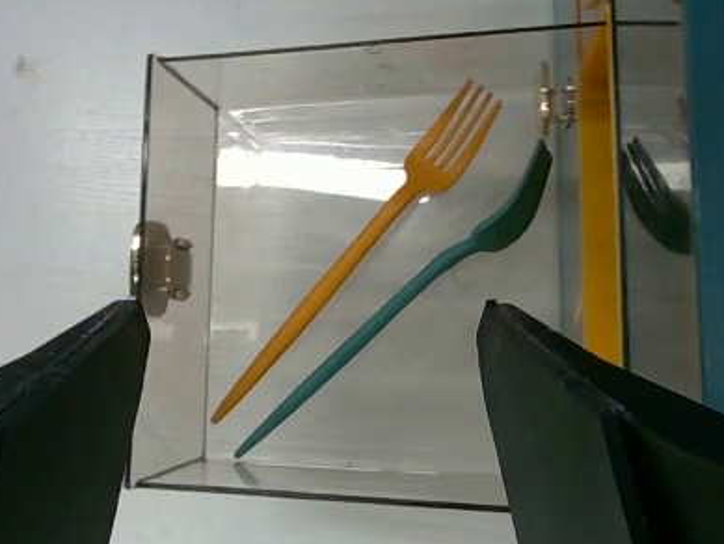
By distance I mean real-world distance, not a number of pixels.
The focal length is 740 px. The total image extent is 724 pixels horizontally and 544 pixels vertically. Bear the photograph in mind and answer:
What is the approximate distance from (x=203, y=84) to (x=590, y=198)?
16.3 cm

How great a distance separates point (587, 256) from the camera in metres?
0.296

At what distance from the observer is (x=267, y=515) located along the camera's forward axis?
0.388m

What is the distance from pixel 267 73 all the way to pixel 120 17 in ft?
0.616

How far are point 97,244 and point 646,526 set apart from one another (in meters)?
0.384

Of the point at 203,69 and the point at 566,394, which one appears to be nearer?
the point at 566,394

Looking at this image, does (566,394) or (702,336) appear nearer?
(566,394)

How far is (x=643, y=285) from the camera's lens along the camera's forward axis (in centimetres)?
20.1

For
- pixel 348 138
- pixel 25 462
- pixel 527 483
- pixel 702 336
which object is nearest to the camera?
pixel 25 462

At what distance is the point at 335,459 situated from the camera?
1.268 feet

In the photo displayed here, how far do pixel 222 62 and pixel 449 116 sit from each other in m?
0.095

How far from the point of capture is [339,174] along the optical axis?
0.399m

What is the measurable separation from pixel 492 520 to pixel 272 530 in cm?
11.1

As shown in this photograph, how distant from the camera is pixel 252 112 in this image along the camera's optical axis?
0.409 m

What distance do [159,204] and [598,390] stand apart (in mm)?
212

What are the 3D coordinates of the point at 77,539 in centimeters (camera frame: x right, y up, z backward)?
(-4.3, -4.0, -10.9)

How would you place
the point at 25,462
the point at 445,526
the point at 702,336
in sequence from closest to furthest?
the point at 25,462 → the point at 702,336 → the point at 445,526

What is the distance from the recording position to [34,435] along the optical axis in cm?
9.2

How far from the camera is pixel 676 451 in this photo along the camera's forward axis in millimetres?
74

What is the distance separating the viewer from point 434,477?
37.9cm

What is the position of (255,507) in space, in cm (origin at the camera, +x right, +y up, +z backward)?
(-5.6, -12.2, -38.9)

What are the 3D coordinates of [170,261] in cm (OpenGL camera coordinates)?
(-7.6, 0.4, -28.6)
